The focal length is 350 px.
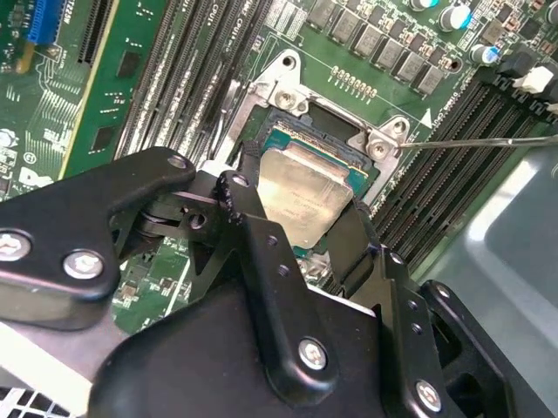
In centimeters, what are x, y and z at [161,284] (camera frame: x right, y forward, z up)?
(-6.2, 18.5, -4.1)

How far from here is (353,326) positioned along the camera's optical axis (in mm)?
84

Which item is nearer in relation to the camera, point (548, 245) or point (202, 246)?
point (202, 246)

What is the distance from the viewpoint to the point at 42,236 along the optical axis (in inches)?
2.35

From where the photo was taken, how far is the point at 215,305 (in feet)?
0.228

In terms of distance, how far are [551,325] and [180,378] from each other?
0.451 feet

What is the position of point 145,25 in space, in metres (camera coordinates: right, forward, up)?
(-0.045, 0.118, 0.063)

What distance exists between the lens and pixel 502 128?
15.3 centimetres

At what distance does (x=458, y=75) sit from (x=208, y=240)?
0.404 ft

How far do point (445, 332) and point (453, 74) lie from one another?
0.342ft

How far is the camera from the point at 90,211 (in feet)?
0.232

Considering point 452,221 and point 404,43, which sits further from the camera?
point 452,221

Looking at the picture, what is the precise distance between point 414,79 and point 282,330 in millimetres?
123

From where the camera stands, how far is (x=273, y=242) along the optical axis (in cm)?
8.7

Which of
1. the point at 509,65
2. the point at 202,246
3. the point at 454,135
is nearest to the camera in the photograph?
the point at 202,246

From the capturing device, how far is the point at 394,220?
0.564ft

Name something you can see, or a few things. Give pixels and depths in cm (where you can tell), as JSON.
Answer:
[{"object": "cpu", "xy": [301, 196], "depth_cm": 14.3}, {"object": "thin locking lever", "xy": [479, 143]}]

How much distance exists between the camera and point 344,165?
5.57 inches
